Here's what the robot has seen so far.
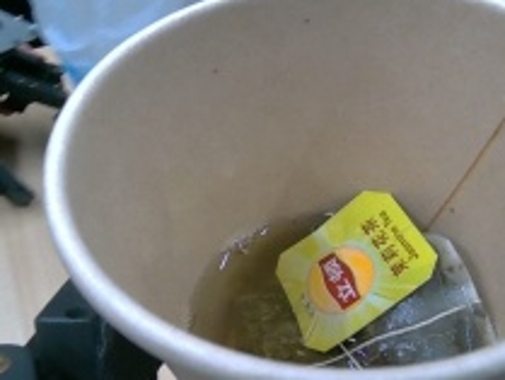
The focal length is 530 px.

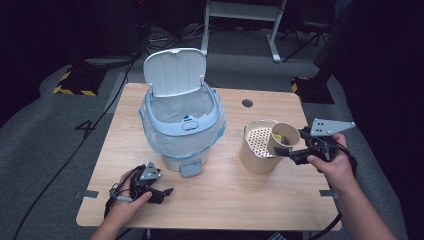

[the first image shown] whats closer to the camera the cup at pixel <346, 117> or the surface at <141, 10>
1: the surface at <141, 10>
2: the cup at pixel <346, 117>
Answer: 2
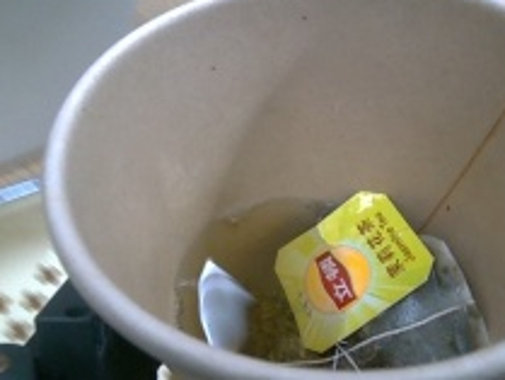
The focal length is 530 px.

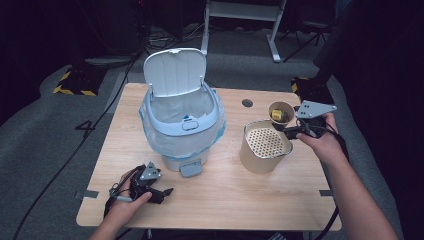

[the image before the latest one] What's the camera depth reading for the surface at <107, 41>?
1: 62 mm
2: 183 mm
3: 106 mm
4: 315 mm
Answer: 4
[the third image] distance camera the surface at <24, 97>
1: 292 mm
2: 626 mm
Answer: 1
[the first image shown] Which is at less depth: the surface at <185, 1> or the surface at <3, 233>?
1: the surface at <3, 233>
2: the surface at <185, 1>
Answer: 2
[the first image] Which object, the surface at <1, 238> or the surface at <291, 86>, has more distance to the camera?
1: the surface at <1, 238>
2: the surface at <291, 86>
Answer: 1
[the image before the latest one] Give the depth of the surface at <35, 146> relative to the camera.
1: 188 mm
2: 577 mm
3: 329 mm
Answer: 3
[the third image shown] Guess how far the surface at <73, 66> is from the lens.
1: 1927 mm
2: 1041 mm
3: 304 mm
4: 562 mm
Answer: 3
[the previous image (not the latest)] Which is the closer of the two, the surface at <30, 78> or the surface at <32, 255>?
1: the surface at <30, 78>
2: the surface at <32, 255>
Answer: 2
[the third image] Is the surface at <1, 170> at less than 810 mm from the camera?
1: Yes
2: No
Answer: 1
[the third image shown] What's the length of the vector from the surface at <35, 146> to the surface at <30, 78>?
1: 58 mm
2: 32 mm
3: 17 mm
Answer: 1
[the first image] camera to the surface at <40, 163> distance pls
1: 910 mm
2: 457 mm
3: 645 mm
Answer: 2
